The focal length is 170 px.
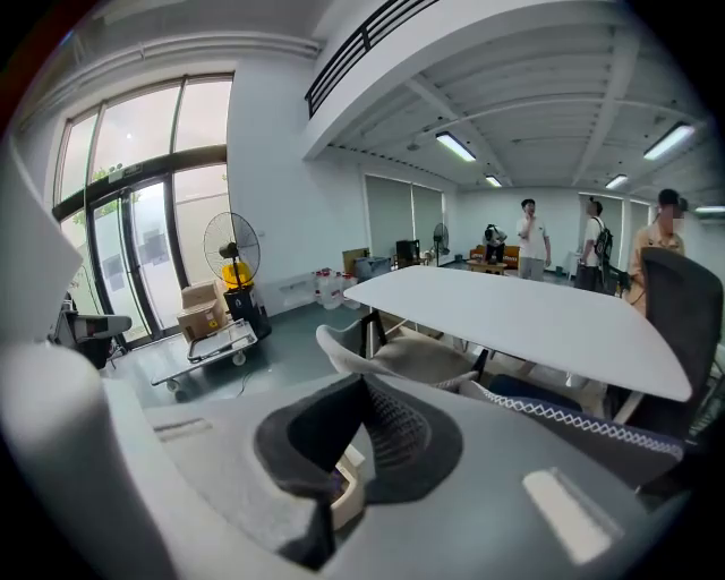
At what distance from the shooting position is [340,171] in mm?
2826

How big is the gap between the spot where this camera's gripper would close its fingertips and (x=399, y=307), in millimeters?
475

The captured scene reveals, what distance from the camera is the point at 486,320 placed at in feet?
1.40

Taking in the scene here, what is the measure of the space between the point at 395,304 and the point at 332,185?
301.7cm

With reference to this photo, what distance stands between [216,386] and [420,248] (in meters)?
5.28

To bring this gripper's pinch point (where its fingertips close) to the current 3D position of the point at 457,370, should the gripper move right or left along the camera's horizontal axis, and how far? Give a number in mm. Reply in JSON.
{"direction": "right", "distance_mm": 396}

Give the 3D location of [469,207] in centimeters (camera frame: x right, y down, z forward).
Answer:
(384.5, -301.0, 534.2)

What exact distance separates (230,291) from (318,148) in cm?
243.1

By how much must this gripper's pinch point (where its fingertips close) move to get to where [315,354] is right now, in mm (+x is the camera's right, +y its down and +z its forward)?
(-454, 551, 1427)

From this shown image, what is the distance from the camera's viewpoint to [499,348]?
317 millimetres

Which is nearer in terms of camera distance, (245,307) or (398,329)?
(398,329)

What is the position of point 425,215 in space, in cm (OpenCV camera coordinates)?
(187.2, -228.1, 485.2)

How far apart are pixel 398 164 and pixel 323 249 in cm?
287.7

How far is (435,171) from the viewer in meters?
4.09

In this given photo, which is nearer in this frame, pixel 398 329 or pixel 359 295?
pixel 359 295

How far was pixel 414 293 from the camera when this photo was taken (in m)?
0.67

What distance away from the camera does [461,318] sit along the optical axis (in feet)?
1.48

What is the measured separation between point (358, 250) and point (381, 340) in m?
2.74

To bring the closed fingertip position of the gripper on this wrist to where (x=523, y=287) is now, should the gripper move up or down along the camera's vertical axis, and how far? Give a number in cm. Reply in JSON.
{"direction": "up", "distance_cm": 6.7}

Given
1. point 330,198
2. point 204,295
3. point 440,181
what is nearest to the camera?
point 204,295

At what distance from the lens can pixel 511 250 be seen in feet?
14.62

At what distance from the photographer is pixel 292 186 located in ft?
7.82

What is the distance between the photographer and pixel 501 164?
2812mm

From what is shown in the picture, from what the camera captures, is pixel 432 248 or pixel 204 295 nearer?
pixel 204 295

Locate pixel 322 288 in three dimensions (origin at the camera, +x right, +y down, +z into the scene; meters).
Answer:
(-0.601, -0.026, 2.413)

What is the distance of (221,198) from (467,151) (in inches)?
156.50

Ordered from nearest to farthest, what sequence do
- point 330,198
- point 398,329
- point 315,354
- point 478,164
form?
point 398,329
point 315,354
point 330,198
point 478,164
